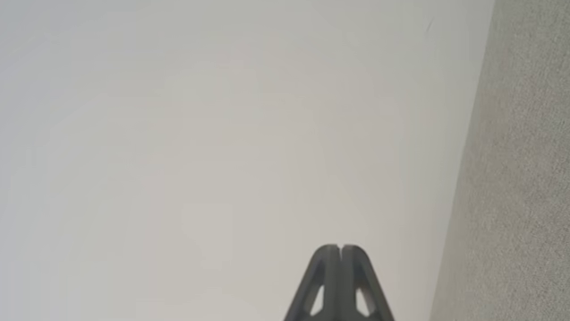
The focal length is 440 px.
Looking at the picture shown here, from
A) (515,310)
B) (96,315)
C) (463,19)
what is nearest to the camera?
(515,310)

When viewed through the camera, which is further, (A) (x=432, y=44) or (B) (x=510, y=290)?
(A) (x=432, y=44)

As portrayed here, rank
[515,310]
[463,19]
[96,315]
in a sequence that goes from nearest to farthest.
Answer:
[515,310], [463,19], [96,315]

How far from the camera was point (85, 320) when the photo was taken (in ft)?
2.31

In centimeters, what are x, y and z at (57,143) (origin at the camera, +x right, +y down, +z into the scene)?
(-28.5, -2.1, 58.5)

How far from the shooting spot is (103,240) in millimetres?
644

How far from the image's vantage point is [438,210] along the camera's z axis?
614mm

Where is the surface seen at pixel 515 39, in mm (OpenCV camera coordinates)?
(154, -82, 282)

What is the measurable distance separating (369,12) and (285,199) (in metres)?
0.27

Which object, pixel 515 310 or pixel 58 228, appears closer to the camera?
pixel 515 310

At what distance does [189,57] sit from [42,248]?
13.90 inches

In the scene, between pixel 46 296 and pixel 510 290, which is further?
pixel 46 296

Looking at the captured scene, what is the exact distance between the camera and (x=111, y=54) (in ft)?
1.77

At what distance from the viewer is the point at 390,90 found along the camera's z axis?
0.56 metres

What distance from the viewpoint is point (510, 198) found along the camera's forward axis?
0.911 feet

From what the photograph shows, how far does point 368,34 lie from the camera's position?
1.753 ft

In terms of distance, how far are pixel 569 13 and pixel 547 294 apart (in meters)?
0.15

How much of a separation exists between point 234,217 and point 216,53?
221 mm

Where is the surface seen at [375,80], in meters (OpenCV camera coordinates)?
(0.114, -0.101, 0.552)

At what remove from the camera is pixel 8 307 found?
0.69m

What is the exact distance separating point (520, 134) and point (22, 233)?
643 millimetres

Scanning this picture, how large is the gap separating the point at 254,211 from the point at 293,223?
0.06 meters

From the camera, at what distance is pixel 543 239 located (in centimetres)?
22.9
